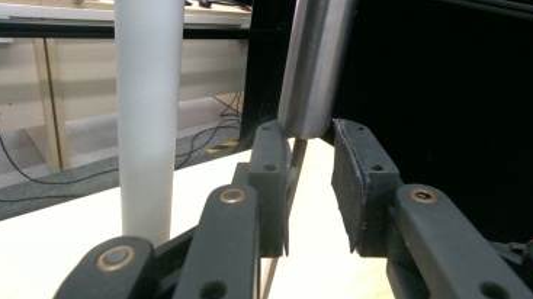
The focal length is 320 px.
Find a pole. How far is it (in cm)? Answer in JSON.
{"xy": [148, 83], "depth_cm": 9.6}
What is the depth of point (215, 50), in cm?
167.8
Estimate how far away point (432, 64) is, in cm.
116.2
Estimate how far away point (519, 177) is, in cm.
106.1
